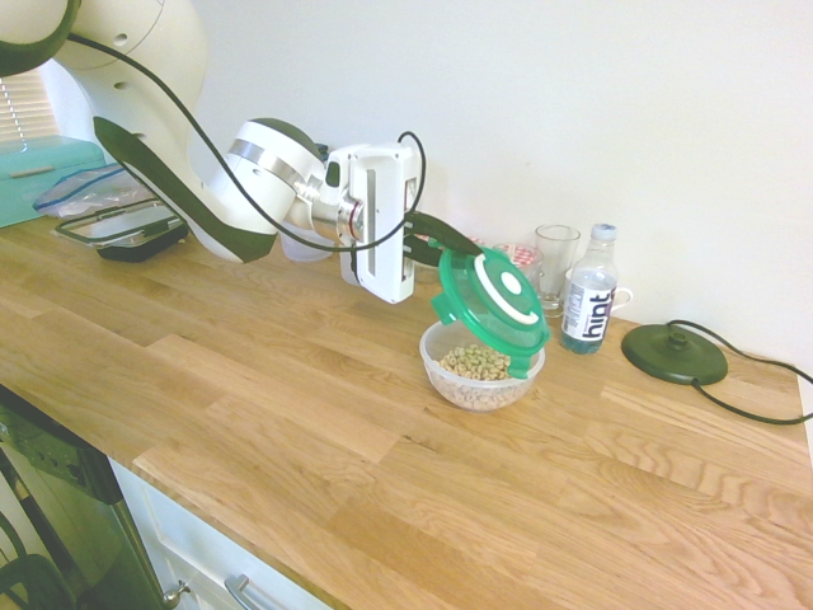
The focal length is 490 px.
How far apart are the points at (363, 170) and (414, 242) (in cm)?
10.3
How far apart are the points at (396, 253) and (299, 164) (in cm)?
15.8
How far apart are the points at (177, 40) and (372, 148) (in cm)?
23.5
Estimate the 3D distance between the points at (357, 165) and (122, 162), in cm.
24.1
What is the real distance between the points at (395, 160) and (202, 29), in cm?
21.9
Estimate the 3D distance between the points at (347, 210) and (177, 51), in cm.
26.7
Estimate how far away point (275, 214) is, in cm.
58.4
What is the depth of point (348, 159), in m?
0.579
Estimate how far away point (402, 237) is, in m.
0.593
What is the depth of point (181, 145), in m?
0.435
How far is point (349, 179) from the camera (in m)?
0.585
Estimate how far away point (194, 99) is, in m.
0.419
